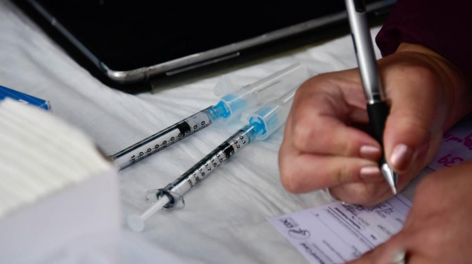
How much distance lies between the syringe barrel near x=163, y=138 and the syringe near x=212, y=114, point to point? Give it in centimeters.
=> approximately 3.8 centimetres
